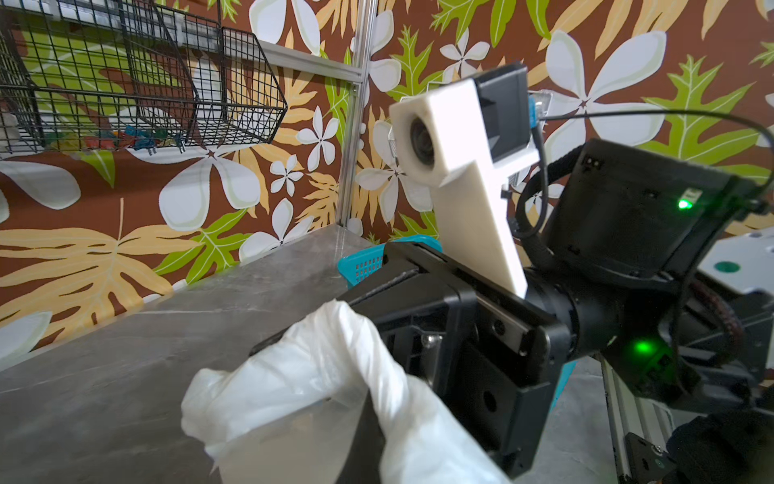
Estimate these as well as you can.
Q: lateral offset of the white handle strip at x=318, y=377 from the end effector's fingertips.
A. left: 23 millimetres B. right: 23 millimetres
A. left: 23 millimetres
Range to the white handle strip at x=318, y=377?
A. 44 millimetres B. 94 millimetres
B. 94 millimetres
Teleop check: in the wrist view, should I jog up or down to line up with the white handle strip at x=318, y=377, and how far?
Up: 6 millimetres
